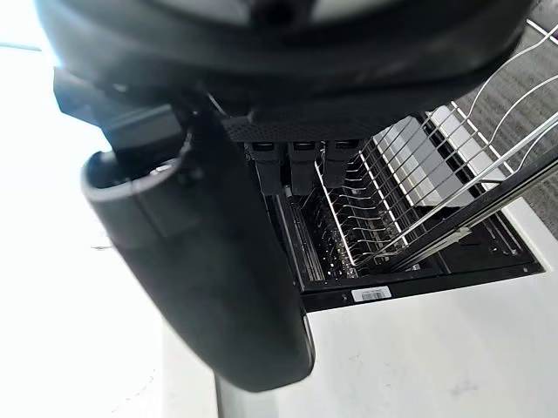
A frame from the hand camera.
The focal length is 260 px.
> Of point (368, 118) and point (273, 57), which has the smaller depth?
Point (273, 57)
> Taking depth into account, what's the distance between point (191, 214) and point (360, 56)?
3.7 centimeters
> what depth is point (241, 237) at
4.5 centimeters
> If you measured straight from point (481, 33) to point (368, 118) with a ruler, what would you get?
2.4 centimeters
